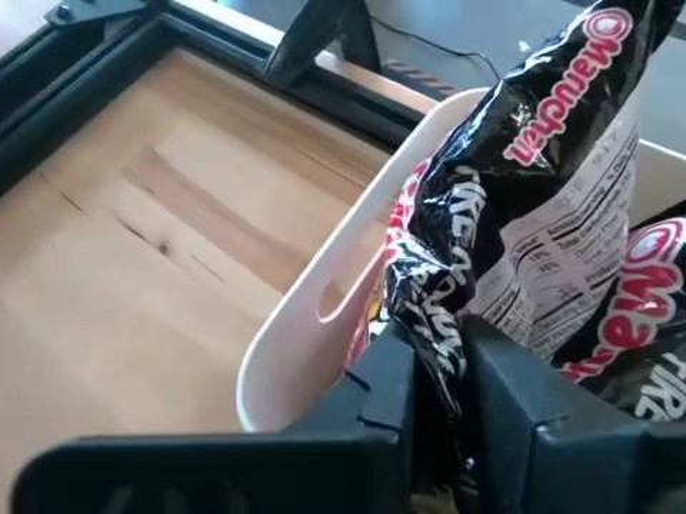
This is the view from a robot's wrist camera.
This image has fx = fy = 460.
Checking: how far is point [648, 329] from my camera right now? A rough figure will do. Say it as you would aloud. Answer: four inches
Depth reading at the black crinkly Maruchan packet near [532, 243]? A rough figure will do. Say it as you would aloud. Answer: four inches
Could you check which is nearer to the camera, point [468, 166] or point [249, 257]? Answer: point [468, 166]
